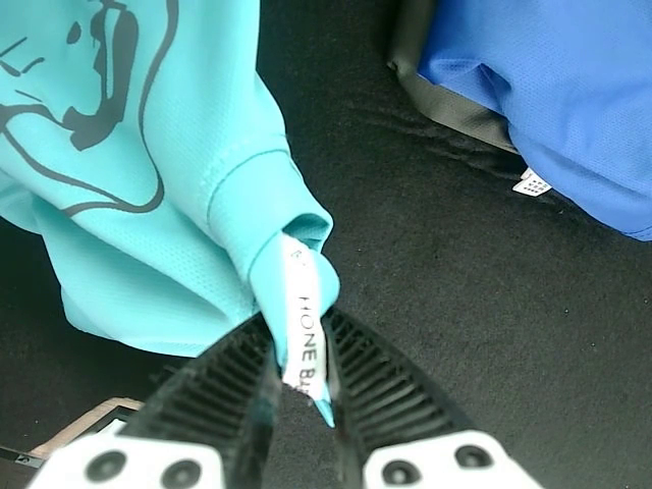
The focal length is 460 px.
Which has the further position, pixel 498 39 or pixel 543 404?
pixel 543 404

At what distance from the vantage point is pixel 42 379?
27.0 centimetres

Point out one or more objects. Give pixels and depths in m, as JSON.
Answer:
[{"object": "blue shirt", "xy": [540, 92], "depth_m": 0.200}]

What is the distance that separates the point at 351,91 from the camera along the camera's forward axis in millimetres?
250

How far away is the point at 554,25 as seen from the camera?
0.620ft

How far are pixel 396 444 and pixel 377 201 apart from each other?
0.192 m

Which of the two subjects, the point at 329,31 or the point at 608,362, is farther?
the point at 608,362

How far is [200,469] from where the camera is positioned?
2.93 inches

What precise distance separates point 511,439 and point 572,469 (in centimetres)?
5.3

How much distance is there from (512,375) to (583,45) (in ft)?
0.647

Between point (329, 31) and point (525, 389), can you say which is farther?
point (525, 389)

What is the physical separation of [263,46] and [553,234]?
7.82 inches

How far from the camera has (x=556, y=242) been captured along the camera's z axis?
279 mm

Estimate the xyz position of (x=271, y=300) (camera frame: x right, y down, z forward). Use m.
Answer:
(-0.012, 0.016, 0.116)

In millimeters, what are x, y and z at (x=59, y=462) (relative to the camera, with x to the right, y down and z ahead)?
(-42, 36, 74)

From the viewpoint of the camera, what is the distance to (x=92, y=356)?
0.270m

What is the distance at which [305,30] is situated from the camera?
0.241m

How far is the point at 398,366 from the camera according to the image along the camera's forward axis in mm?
101
